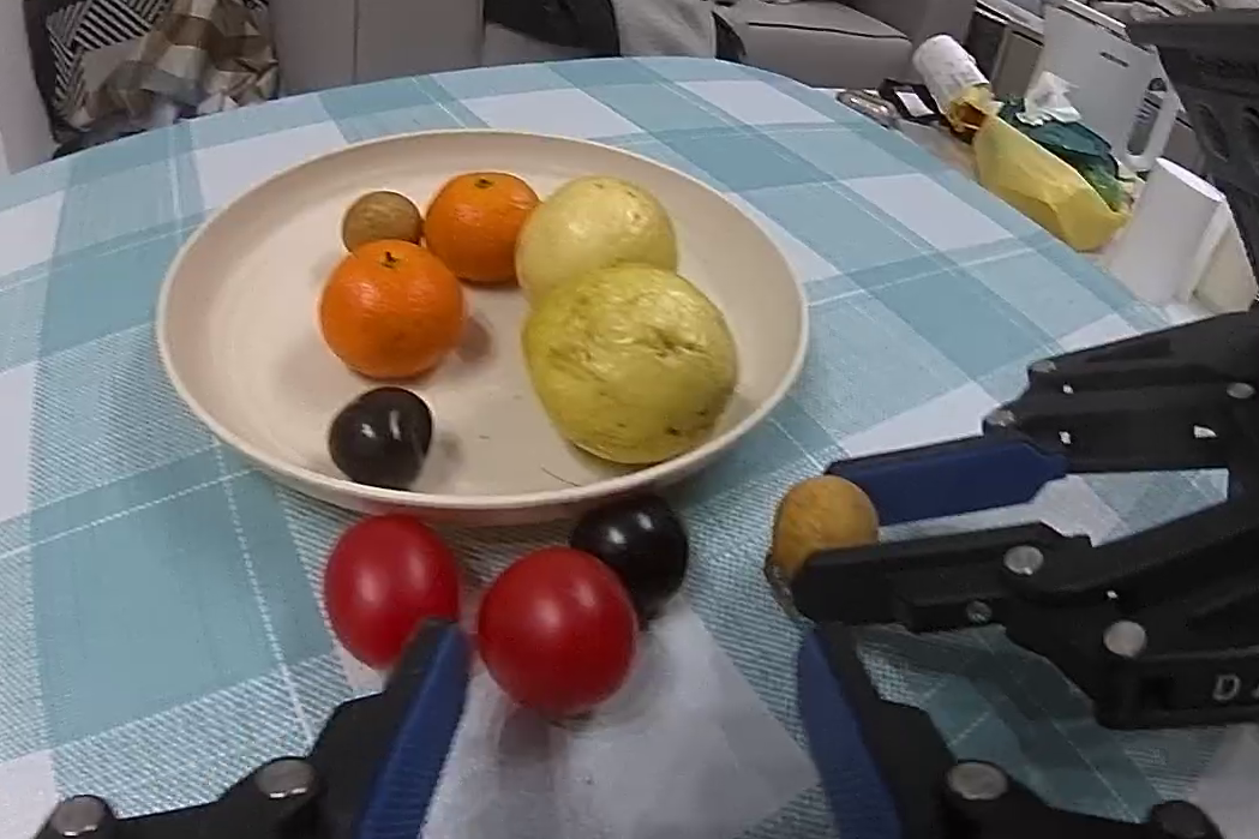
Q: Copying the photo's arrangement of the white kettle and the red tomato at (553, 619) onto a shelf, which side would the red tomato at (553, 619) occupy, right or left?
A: left
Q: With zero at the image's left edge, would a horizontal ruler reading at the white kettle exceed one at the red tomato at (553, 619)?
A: yes
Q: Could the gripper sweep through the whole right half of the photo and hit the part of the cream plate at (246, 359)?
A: no
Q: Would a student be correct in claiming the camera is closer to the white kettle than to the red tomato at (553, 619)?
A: no
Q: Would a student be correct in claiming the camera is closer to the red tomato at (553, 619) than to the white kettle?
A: yes
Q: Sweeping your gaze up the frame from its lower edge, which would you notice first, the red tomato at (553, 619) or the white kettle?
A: the red tomato
